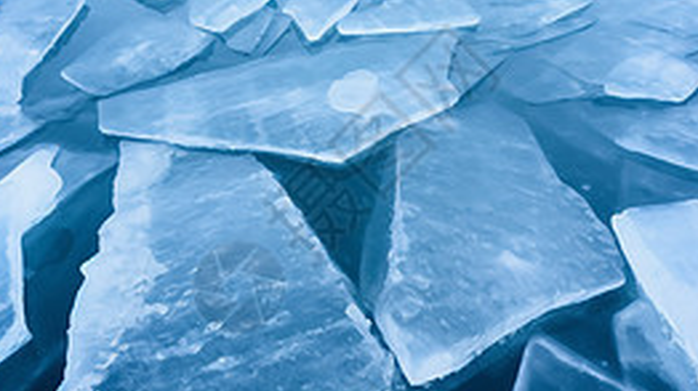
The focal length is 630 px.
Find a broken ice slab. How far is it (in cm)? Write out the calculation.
Location: (297, 99)
Edges: (102, 126), (462, 83)
Apparent span = √((462 − 102)² + (126 − 83)²) = 363 px
Actual span ≈ 113.6 cm
Distance from the camera = focal length × actual span / apparent span = 630 × 113.6 / 363 = 197.2 cm
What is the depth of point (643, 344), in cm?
144.8
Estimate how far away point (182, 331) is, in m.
1.435
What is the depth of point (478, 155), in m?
1.878
